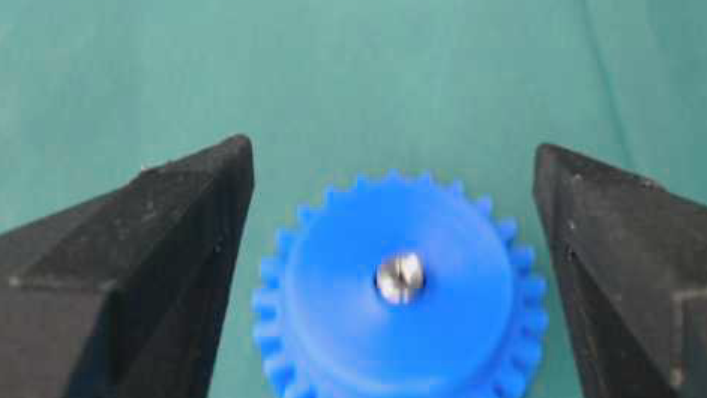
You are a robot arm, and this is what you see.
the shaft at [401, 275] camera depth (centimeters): 25
